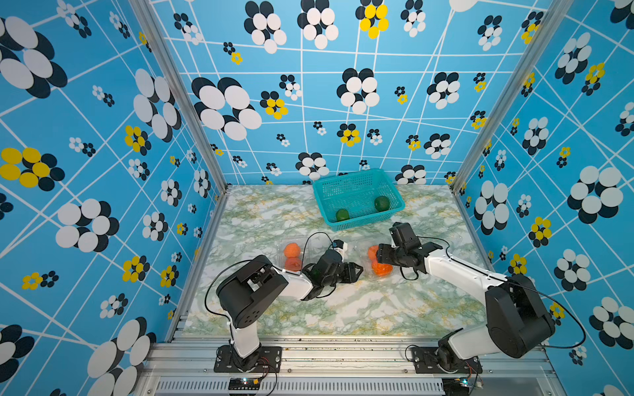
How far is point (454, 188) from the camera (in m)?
1.24
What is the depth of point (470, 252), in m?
0.99
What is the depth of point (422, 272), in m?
0.65
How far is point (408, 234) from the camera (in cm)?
71.5
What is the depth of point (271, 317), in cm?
83.8
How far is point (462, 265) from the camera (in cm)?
55.0
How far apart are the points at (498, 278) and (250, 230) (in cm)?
89.3
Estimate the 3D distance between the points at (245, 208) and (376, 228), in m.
0.61
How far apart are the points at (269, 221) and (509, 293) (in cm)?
87.5
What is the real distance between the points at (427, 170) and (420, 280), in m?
0.56
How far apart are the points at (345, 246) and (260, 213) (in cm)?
46.4
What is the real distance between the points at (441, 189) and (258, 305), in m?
1.07
